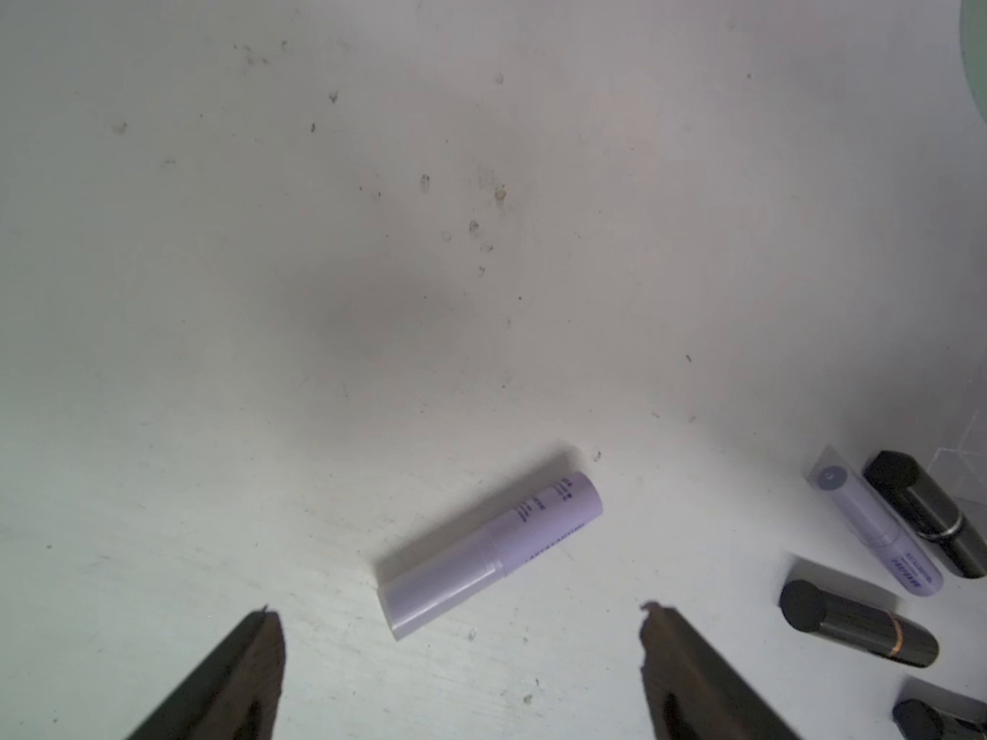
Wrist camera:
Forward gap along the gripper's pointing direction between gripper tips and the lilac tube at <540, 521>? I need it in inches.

roughly 2.4 inches

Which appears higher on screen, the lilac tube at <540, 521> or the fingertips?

the lilac tube at <540, 521>

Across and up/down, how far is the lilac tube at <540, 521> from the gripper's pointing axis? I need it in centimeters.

right: 2.5 centimeters, then down: 3.4 centimeters

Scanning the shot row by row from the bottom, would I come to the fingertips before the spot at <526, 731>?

no

